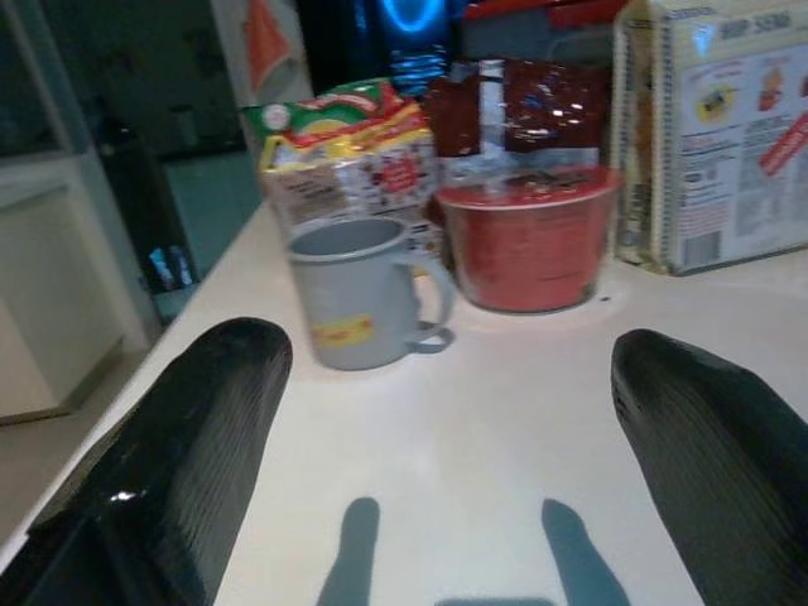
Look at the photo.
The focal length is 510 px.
(1) Give your best guess for how wide the grey mug is. Use centimeters. Round it.
Solution: 9 cm
(2) How far into the scene is the grey mug, counting from the camera, in centimeters? Round it.
Solution: 29 cm
